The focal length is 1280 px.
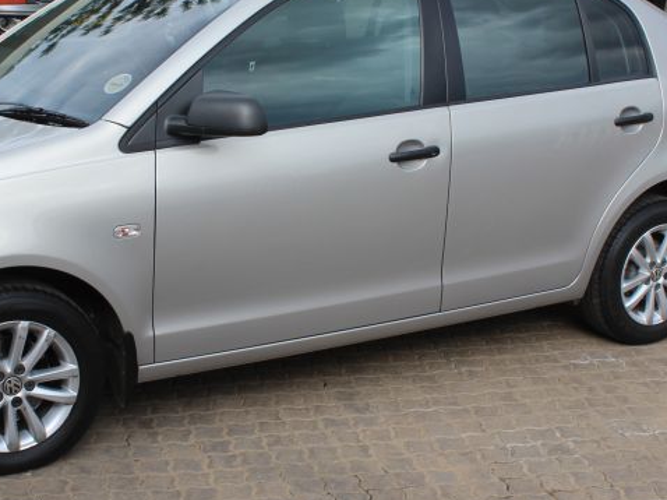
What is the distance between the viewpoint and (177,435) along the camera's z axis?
4614 mm

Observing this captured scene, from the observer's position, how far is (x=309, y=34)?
4656 mm

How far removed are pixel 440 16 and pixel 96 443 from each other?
2052 mm

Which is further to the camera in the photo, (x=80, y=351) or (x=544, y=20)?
(x=544, y=20)

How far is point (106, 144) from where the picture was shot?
165 inches

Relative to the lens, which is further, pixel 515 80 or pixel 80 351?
pixel 515 80

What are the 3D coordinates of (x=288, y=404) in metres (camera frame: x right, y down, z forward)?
(-0.17, 0.59, 4.91)

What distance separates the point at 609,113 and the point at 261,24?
5.09ft

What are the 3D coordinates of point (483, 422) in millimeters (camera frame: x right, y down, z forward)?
(555, 640, 4835)

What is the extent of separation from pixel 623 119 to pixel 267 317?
1749 millimetres

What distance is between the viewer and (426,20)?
4.90 meters

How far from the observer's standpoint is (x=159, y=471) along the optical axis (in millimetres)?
4340

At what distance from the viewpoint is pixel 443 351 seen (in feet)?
18.1

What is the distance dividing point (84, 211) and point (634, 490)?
2.04m

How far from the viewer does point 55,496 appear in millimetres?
4112

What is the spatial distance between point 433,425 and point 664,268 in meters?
1.45

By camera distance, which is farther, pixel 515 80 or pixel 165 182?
pixel 515 80

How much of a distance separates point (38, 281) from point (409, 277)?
144 centimetres

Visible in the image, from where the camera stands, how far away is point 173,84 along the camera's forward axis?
4313 mm

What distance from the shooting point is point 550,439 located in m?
4.72

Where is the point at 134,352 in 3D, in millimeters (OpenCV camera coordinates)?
(-678, 350, 4352)
